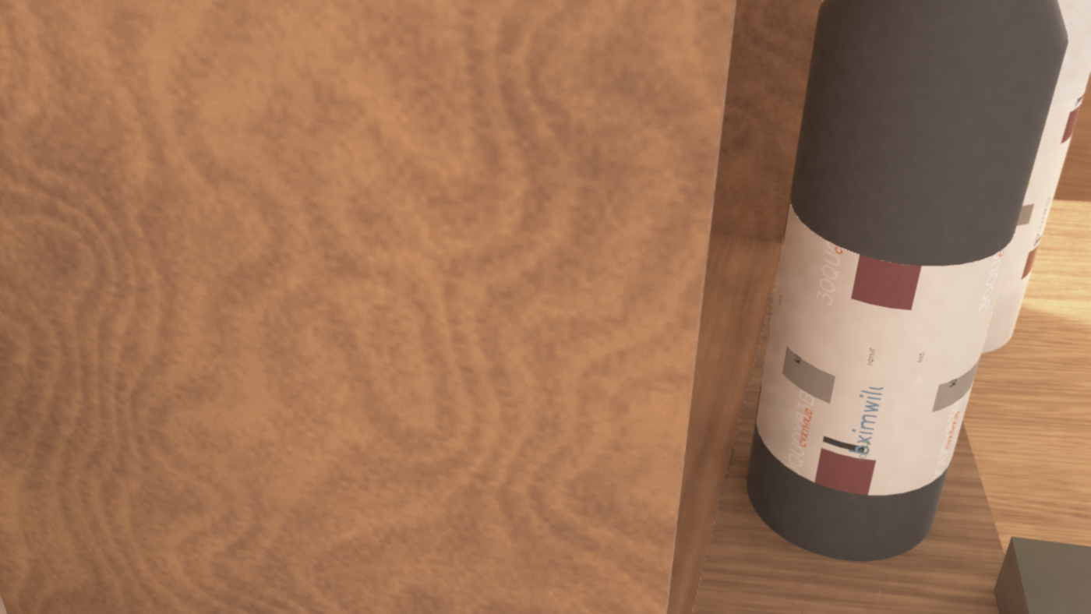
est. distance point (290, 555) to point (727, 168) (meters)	0.421
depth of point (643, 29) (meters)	0.257
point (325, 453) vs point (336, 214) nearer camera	point (336, 214)
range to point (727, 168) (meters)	0.723
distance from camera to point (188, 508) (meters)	0.392
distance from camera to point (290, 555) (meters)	0.390
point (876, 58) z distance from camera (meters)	0.405
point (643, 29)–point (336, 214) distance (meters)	0.099
